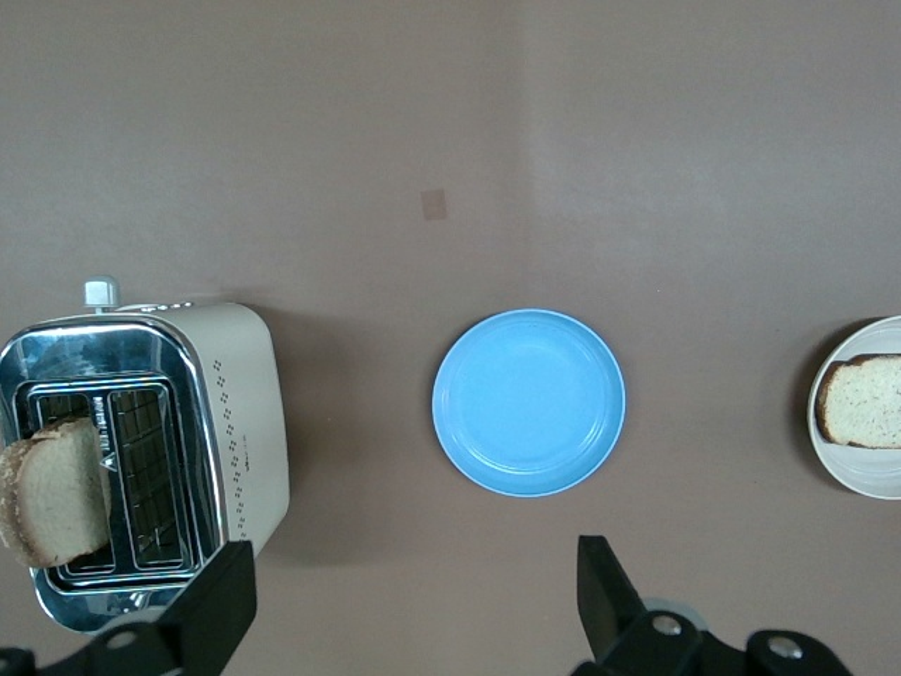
how far to the bread slice at pixel (54,482) from the fingertips
Report lengths in inches. No need to be exact. Answer in JSON.
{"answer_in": 14}
Give the horizontal offset in the image from the fingertips to the blue plate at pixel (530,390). Report lengths in inches. No need to be exact. Answer in JSON. Positive means left.
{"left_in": -3}
What's the left-right separation from the fingertips to the toaster (inches)? No need to be exact. Answer in JSON. Use signs: + is left.
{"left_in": 8}
How far back from the lens is the toaster (inches)? No need to be exact. Answer in JSON.
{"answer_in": 15}
